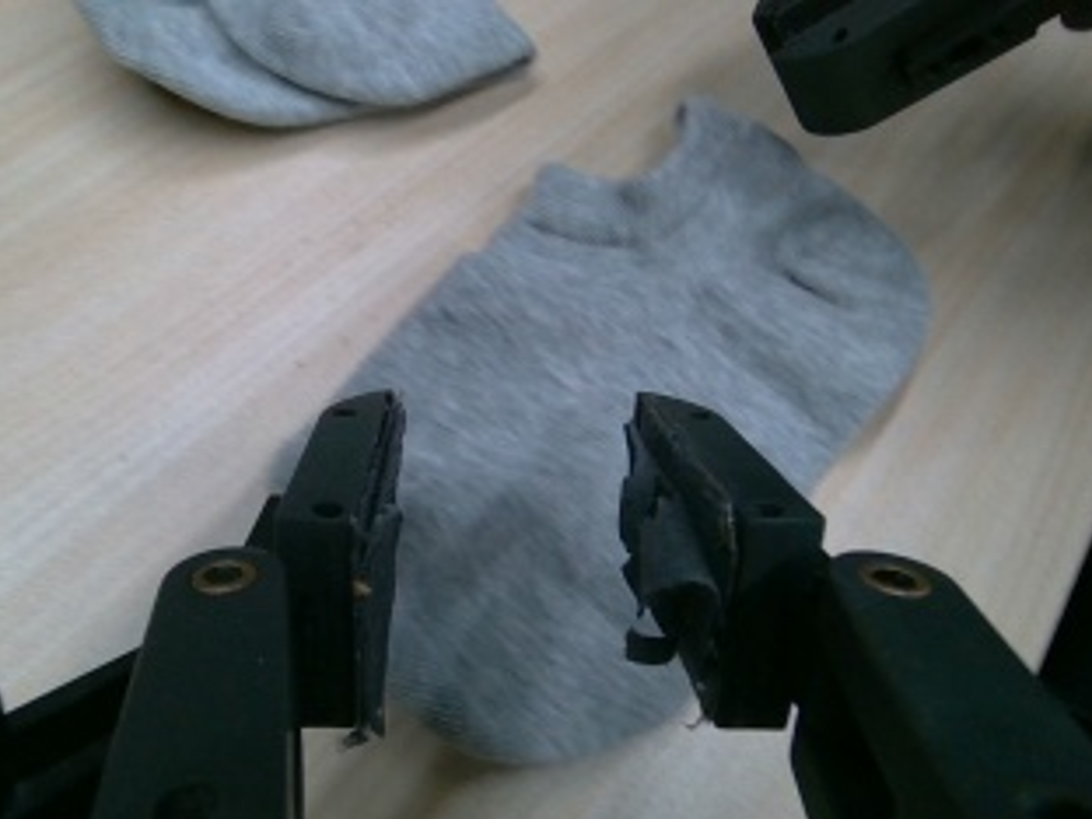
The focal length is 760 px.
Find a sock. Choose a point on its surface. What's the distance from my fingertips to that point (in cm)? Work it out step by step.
Where the fingertips would meet: at (516, 470), depth: about 11.4 cm
Sock: at (393, 54), depth: about 16.6 cm
Ahead = object depth - fingertip depth = 16.6 - 11.4 = 5.2 cm
Right of the fingertips: about -2.2 cm
Down from the fingertips: about -8.8 cm
Distance = sqrt(ahead^2 + right^2 + down^2) = sqrt(5.2^2 + (-2.2)^2 + (-8.8)^2) = 10.5 cm
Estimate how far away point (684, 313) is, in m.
0.158
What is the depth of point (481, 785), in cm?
11.3
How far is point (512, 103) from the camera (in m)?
0.180
